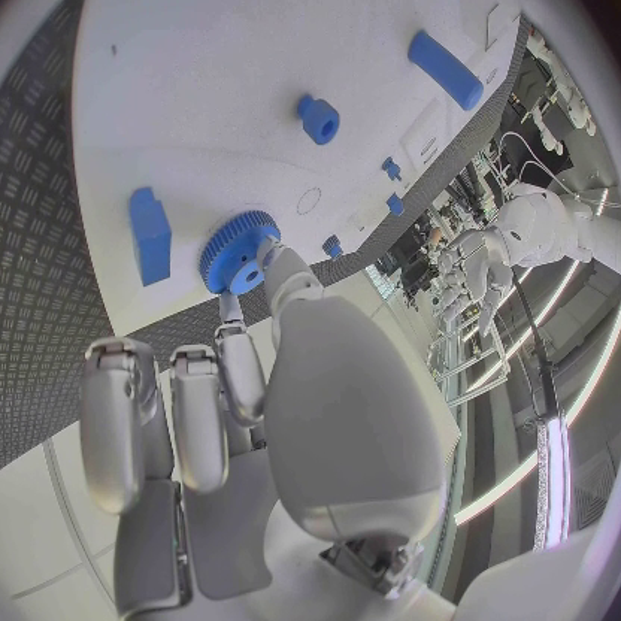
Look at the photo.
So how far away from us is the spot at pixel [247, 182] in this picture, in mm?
96 mm

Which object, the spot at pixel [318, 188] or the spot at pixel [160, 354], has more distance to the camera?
the spot at pixel [160, 354]

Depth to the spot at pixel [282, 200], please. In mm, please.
130 mm

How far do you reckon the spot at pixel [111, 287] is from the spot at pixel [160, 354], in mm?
128 mm

